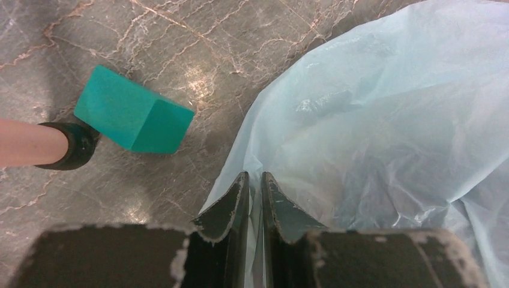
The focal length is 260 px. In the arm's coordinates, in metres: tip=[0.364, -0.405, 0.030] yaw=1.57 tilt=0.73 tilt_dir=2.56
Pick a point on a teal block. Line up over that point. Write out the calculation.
Teal block: pixel (132, 117)
Going straight down, the gripper lands at: (243, 167)
Error right in the picture ≈ -0.059 m
Error up in the picture ≈ 0.040 m
Picture right, in the arm's axes = (cos(yaw), sin(yaw)) = (cos(1.57), sin(1.57)) = (0.001, 1.000)
Picture up, in the arm's axes = (-sin(yaw), cos(yaw)) = (-1.000, 0.001)
Move = error right * picture right + error up * picture up = -0.059 * (0.001, 1.000) + 0.040 * (-1.000, 0.001) = (-0.040, -0.059) m
Goal = tip + move = (0.364, -0.405) + (-0.040, -0.059) = (0.324, -0.464) m
Length of the move = sqrt((-0.040)^2 + (-0.059)^2) = 0.071 m
Lined up to begin with (within 0.02 m)? 0.071 >= 0.02, so no
